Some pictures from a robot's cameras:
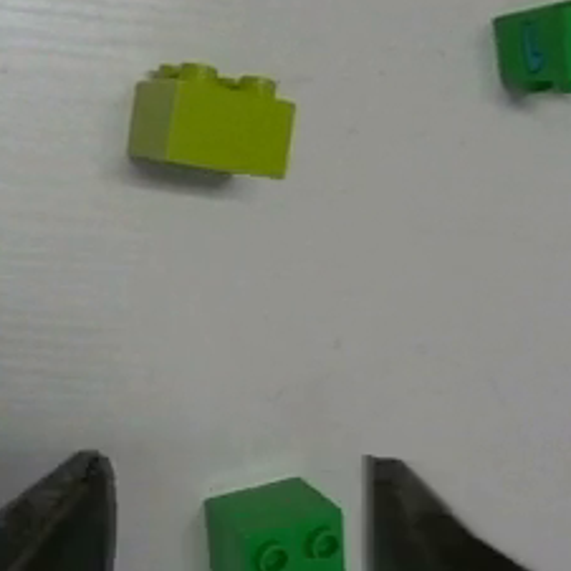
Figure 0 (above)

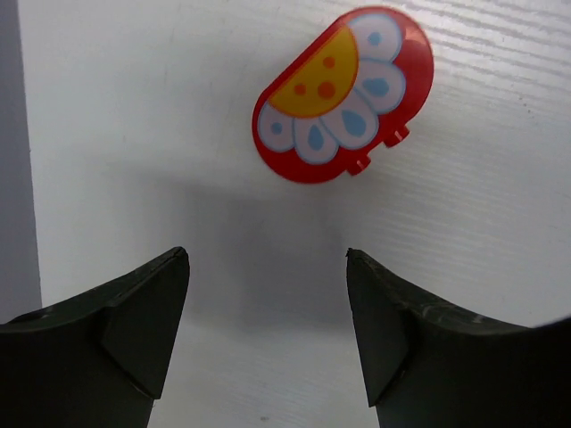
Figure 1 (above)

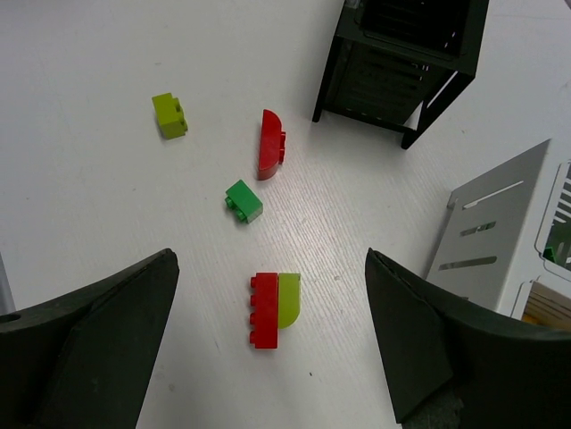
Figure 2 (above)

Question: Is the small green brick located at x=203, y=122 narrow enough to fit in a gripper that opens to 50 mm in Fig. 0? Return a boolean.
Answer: True

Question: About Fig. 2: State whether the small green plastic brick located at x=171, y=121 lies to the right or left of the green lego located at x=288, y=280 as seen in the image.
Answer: Left

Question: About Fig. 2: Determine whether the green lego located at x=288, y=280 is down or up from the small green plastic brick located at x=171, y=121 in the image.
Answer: Down

